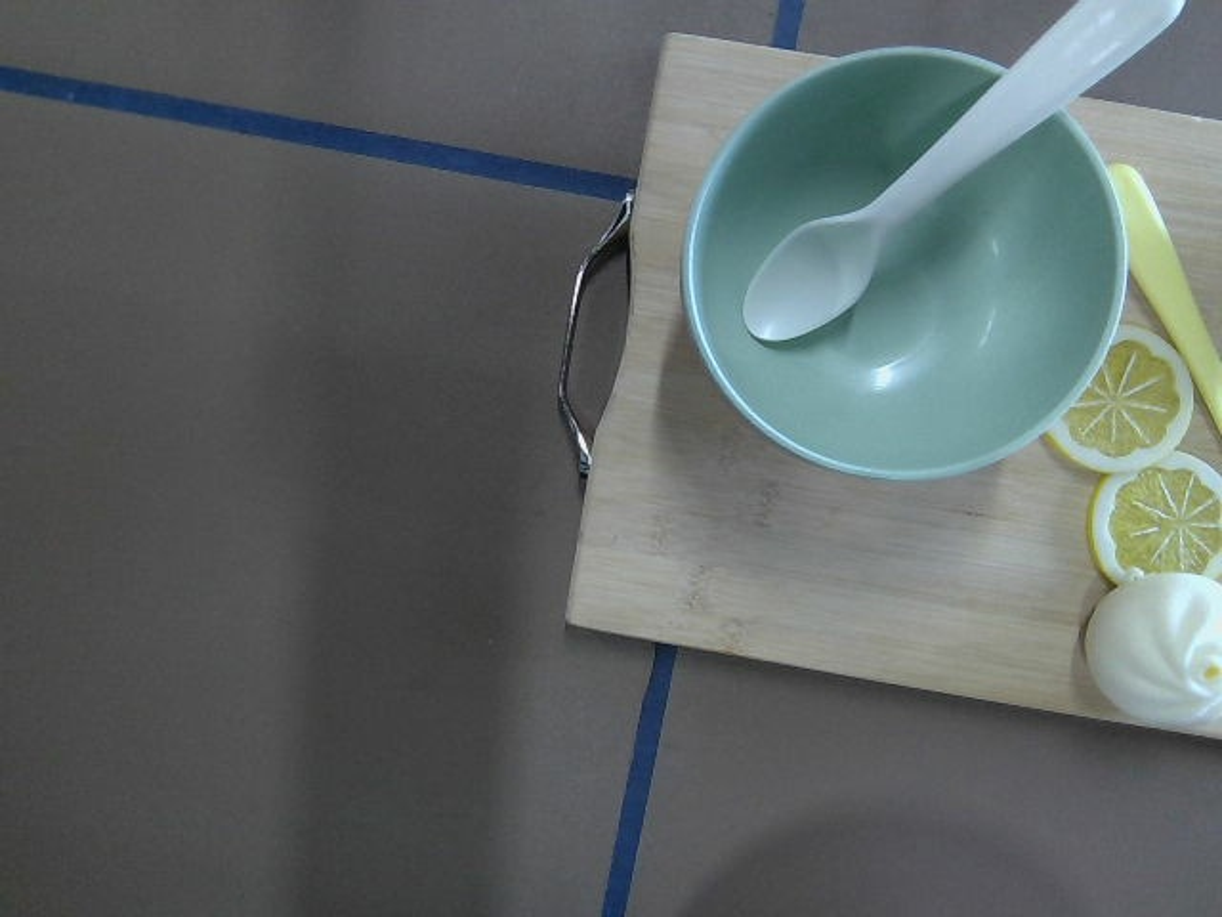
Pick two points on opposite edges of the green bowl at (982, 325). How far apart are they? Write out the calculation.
Physical size ≈ 13.7 cm
Edge pixels: (728, 140), (1079, 391)
Apparent size = sqrt((1079 - 728)^2 + (391 - 140)^2) = 432 px
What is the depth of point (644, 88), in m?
0.360
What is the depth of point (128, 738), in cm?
37.5
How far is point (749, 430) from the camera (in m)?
0.355
